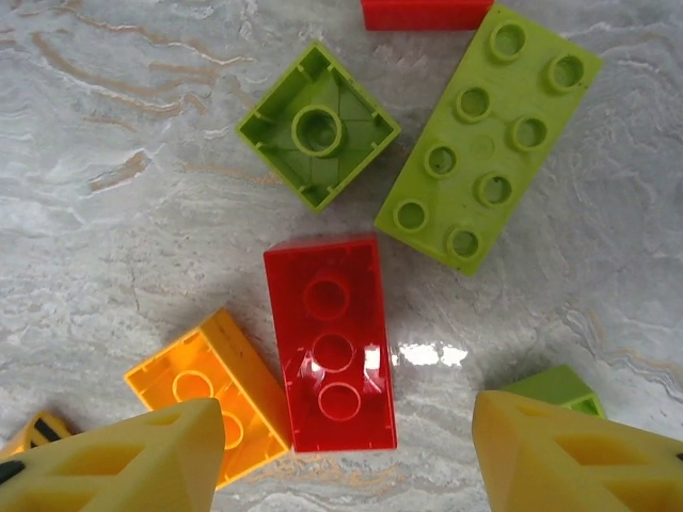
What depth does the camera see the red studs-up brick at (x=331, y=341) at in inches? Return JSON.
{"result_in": 4.8}
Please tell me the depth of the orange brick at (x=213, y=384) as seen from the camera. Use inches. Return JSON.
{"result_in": 5.0}
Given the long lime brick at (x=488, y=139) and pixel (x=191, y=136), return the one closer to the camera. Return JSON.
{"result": "long lime brick at (x=488, y=139)"}
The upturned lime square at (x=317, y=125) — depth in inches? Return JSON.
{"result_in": 4.6}
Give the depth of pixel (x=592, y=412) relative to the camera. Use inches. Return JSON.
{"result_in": 4.6}
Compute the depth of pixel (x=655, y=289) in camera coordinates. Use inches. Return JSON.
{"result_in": 5.1}
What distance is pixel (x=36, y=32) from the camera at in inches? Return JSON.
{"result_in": 5.2}
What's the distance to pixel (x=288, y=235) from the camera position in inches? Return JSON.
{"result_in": 5.4}
